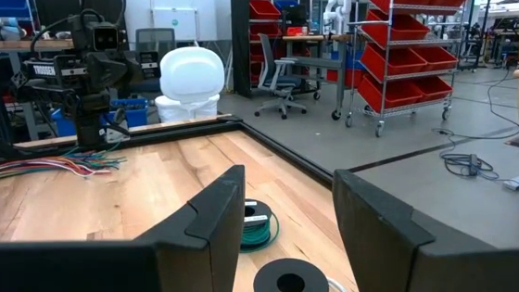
Prompt: Robot, is the black spool @ <289, 275> under 0.1 m from your finger tips? (yes/no)
Response: no

